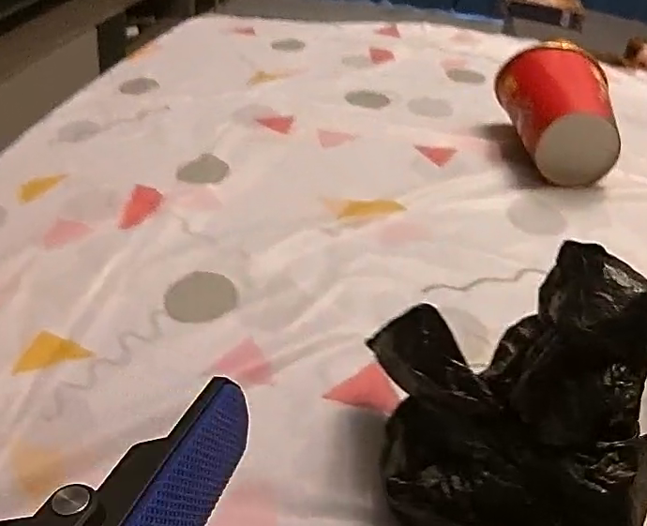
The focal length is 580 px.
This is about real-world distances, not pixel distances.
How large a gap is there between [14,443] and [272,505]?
0.096m

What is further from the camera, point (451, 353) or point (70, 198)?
point (70, 198)

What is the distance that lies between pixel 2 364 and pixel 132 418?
0.066m

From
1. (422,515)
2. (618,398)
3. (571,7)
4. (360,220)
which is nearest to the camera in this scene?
(618,398)

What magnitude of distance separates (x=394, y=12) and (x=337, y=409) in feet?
9.762

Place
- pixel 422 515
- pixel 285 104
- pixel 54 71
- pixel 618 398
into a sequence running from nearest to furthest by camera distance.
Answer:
pixel 618 398
pixel 422 515
pixel 285 104
pixel 54 71

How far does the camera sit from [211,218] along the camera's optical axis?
276mm

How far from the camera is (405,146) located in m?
0.335

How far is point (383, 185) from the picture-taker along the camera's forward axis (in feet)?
0.987

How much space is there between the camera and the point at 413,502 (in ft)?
0.474

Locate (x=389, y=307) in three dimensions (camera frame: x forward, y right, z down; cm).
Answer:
(23.0, 2.6, 1.8)

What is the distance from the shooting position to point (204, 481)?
9.8 cm

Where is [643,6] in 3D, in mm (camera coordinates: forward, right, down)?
(2554, 1705, -1437)

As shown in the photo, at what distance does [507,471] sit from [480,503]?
0.49 inches

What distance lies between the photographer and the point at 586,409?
116 mm

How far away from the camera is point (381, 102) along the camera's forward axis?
0.384 meters

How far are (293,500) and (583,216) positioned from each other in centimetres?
21.3

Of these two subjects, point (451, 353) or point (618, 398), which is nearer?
point (618, 398)

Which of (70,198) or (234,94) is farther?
(234,94)

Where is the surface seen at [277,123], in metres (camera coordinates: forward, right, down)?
(0.358, -0.032, -0.088)

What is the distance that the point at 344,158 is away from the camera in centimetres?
32.2

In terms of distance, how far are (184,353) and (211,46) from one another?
0.348 metres

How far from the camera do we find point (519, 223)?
0.275 meters
